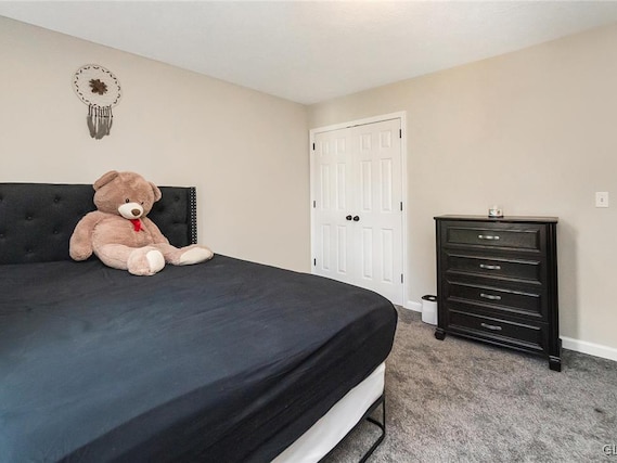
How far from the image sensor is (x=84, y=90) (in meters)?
2.31

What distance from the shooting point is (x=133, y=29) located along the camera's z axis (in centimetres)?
220

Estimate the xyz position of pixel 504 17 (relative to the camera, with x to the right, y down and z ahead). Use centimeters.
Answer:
(129, -141, 220)

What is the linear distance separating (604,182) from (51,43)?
3.98 metres

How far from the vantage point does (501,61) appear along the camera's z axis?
2.75 meters

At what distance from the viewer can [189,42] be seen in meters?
2.40

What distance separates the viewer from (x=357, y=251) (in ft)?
12.4

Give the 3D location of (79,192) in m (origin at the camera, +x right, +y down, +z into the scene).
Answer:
(-1.63, -0.28, 2.23)

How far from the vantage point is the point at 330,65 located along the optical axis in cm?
289

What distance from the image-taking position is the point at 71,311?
4.01 ft

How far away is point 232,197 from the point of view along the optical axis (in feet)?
10.9

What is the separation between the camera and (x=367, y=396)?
1452 mm

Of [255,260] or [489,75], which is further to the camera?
[255,260]

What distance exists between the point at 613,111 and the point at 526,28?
822mm

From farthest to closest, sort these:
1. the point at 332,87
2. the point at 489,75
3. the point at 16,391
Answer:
the point at 332,87 > the point at 489,75 > the point at 16,391

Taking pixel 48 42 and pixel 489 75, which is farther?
pixel 489 75

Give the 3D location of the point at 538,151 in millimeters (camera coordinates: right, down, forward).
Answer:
(1795, -630, 2623)

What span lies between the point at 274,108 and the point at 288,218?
1277 mm

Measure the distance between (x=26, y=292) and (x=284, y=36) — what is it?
2239 millimetres

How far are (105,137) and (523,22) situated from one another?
10.2 ft

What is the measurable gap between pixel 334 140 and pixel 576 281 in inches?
103

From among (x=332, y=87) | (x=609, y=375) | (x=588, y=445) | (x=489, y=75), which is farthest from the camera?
(x=332, y=87)

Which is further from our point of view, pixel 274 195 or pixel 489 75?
pixel 274 195
